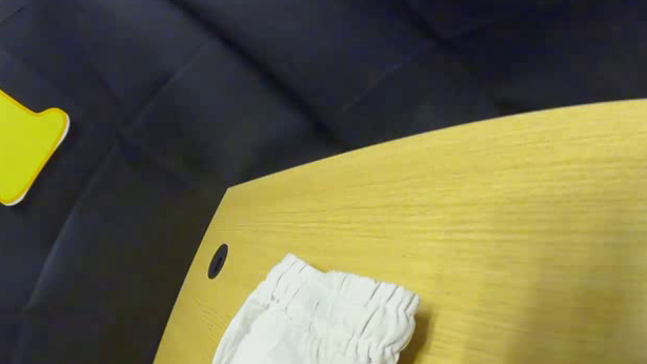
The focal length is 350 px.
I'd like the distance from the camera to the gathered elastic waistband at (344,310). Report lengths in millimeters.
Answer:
162 millimeters
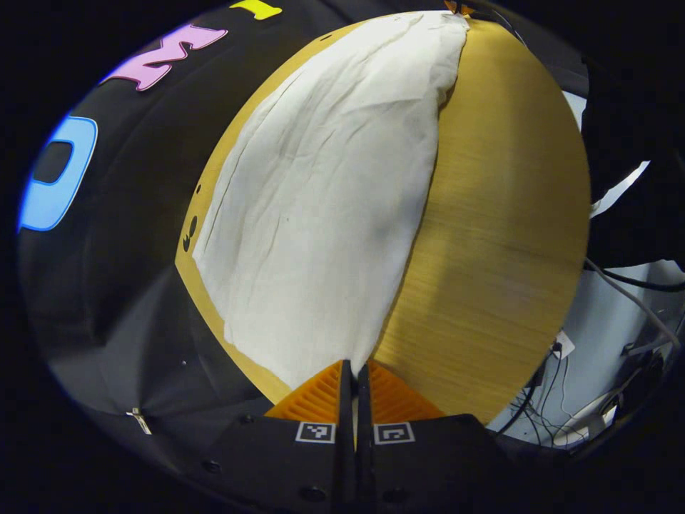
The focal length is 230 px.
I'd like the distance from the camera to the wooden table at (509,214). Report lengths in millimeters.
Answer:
103 millimeters
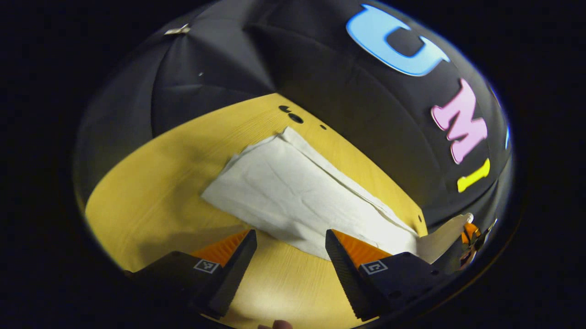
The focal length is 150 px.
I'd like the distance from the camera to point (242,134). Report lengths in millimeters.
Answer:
244 millimeters
